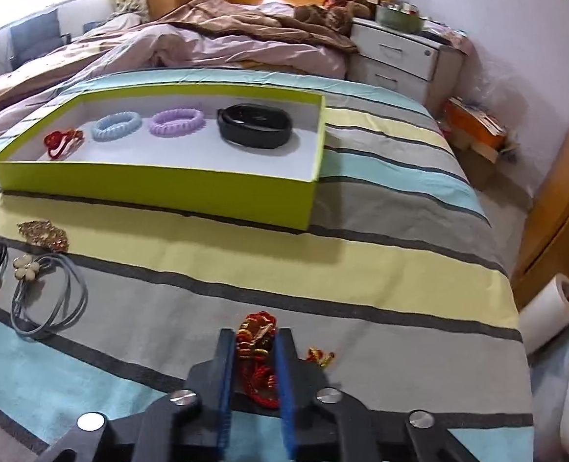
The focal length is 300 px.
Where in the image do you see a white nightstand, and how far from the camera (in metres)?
[402, 55], 0.977 metres

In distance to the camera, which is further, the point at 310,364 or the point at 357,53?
the point at 357,53

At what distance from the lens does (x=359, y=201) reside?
19.6 centimetres

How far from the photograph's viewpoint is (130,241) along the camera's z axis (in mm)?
158

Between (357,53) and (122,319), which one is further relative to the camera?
(357,53)

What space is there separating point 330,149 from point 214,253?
143 millimetres

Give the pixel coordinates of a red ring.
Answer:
(61,143)

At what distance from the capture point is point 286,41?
1010 millimetres

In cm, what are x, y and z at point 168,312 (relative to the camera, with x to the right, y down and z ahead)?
(-5.3, 3.8, 12.9)

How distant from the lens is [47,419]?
7.9 centimetres

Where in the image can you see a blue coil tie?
(116, 125)

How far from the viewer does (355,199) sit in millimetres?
198

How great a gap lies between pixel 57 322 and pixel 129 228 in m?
0.072

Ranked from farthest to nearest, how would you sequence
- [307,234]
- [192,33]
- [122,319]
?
[192,33], [307,234], [122,319]

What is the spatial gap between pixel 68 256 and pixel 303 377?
151 mm

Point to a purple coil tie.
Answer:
(177, 121)

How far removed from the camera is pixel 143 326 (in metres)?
0.121

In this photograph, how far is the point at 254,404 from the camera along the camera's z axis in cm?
10.3

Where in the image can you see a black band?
[255, 126]

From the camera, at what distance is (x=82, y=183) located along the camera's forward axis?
168 millimetres

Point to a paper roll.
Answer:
(549, 307)

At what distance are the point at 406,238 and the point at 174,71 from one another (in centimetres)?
40.3

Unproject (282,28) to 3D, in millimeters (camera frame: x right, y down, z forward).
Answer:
(17, -858, 1065)
